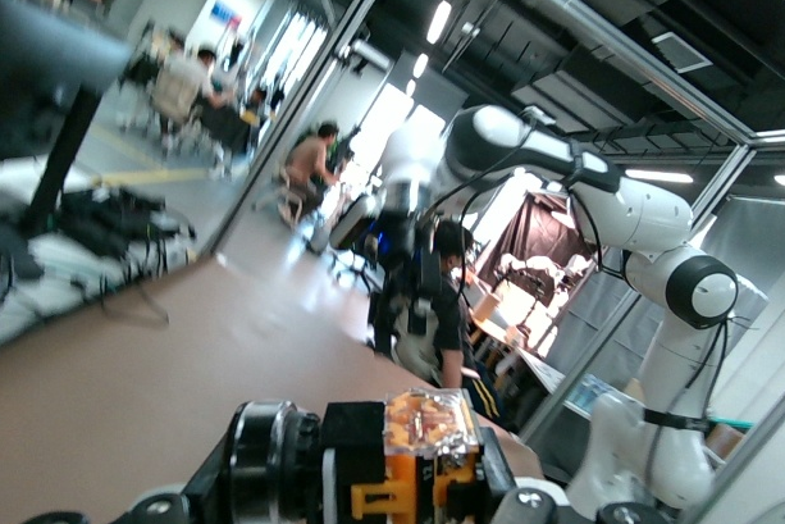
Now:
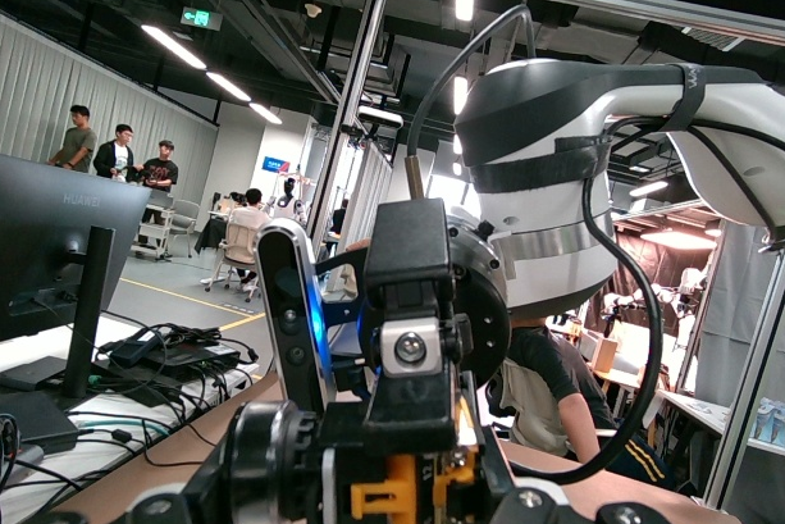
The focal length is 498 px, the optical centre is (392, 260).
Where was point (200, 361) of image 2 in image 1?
[146, 228]
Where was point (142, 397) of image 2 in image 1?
[93, 251]
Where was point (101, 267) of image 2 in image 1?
[83, 125]
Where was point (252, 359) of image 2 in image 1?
[191, 235]
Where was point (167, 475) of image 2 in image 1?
[120, 327]
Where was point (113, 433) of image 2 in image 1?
[71, 277]
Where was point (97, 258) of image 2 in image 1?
[82, 116]
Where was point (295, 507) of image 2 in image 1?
on the gripper
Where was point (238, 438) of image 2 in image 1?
on the gripper
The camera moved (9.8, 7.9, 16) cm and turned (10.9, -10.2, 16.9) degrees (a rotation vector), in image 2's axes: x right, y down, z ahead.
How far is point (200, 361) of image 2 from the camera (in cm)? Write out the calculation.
Same point in image 1: (146, 228)
Lens distortion: small
With the camera's turn undone = (146, 228) rotated by (-10.9, 10.2, -16.9) degrees = (259, 378)
Parallax in x = 259 - 200 = 59 px
Pixels from centre = 259 - 392 = -133 px
Depth = (focal length * move right - pixels from centre * move ahead) / parallax = (498 * 9.8 - (-133) * 16) / 59 = (4880.4 - (-2128)) / 59 = 7008.4 / 59 = 118.8 cm
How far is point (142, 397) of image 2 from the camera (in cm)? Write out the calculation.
Same point in image 1: (93, 251)
Lens distortion: small
With the camera's turn undone = (93, 251) rotated by (-10.9, 10.2, -16.9) degrees = (218, 413)
Parallax in x = 218 - 142 = 76 px
Pixels from centre = 218 - 392 = -174 px
Depth = (focal length * move right - pixels from centre * move ahead) / parallax = (498 * 9.8 - (-174) * 16) / 76 = (4880.4 - (-2784)) / 76 = 7664.4 / 76 = 100.8 cm
